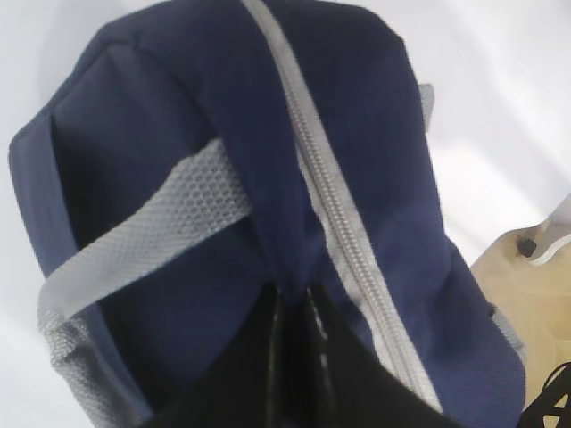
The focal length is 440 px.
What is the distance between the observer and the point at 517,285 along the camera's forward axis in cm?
130.0

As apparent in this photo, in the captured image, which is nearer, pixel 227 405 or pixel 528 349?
pixel 227 405

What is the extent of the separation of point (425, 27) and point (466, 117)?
0.309 feet

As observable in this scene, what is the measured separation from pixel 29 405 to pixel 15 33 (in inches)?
10.28

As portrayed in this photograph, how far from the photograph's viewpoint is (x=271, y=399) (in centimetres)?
6.9

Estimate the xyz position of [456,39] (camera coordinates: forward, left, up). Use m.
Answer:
(0.429, -0.165, 0.155)

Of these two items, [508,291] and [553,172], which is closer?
[553,172]

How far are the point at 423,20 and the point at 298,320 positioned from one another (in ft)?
1.299

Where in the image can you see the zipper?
[335,197]

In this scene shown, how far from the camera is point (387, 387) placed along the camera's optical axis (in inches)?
2.80

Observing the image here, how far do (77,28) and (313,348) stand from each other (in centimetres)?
32.9

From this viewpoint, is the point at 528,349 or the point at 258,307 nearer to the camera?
the point at 258,307

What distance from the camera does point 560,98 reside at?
1.514 ft

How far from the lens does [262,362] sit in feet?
0.259

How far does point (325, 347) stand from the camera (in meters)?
0.084

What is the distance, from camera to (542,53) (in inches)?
18.08

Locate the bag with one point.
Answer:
(147,235)

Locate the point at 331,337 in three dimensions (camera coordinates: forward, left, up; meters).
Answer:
(0.088, -0.009, -0.027)

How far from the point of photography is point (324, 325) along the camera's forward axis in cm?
9.2
